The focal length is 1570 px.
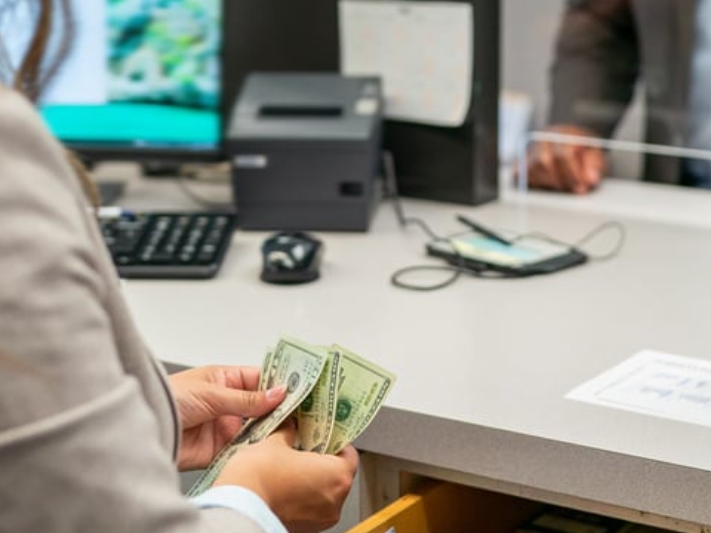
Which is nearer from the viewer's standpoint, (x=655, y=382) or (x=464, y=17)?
(x=655, y=382)

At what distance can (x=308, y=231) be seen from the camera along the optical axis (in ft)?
6.43

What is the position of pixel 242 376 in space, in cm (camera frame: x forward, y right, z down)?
(125, -9, 9)

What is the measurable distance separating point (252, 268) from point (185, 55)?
1.11ft

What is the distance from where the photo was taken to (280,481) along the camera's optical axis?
3.47 ft

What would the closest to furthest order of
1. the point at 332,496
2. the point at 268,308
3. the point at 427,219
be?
the point at 332,496 → the point at 268,308 → the point at 427,219

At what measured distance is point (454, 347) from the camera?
1477mm

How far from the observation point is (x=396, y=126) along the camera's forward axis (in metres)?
2.08

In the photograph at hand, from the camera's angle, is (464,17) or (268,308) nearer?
(268,308)

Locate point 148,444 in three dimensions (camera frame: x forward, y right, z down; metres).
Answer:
(0.81, -0.10, 0.09)

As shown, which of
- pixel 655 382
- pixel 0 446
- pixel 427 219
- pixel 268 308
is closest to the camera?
pixel 0 446

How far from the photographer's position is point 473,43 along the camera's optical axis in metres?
2.00

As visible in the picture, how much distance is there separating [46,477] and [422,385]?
2.09 feet

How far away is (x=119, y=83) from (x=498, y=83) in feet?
1.58

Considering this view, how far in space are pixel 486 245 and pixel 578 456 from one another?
622 millimetres

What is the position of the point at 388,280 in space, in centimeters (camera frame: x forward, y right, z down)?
(173, 4, 2)

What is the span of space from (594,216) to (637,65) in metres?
0.78

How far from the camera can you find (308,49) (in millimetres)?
2106

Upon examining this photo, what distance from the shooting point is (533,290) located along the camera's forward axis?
5.50 feet

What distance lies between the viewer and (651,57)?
8.85 ft

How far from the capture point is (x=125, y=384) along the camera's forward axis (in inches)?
31.8

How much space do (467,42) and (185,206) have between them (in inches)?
16.6

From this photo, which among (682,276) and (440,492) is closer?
(440,492)
